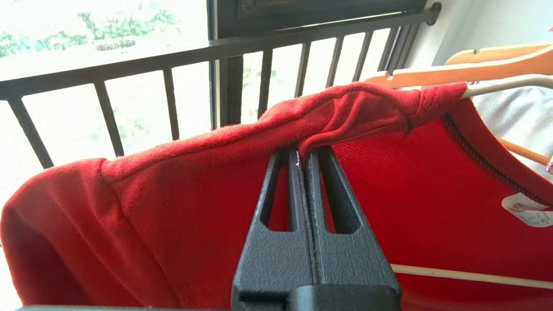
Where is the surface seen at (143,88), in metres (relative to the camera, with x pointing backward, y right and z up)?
(-0.644, -0.279, 0.140)

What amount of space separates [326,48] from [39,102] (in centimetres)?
75.5

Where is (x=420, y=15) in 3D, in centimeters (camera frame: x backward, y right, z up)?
(-104.1, 48.4, 47.4)

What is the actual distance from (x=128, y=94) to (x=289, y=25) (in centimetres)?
42.3

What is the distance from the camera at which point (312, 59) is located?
948mm

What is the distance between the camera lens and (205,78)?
737 millimetres

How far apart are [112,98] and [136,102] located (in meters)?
0.051

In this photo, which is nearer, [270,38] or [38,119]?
[38,119]

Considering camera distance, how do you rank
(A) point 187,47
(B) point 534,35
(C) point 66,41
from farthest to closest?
(B) point 534,35
(A) point 187,47
(C) point 66,41

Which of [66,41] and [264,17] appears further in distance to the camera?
[264,17]

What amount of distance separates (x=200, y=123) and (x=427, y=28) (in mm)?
897

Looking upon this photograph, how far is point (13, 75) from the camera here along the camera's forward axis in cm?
41.9

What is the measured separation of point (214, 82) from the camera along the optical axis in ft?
2.510

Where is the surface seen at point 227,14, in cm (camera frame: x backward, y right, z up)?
(-66.3, -10.7, 30.4)

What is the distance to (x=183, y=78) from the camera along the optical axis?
0.705m

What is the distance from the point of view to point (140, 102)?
656mm

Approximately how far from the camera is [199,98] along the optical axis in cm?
75.9

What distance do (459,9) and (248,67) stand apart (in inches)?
30.42

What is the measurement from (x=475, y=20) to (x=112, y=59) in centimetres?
112.6

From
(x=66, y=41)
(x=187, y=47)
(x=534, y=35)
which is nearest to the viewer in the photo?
(x=66, y=41)

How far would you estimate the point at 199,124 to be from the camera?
791 mm

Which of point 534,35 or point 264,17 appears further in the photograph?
point 534,35

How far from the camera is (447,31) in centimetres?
107.8
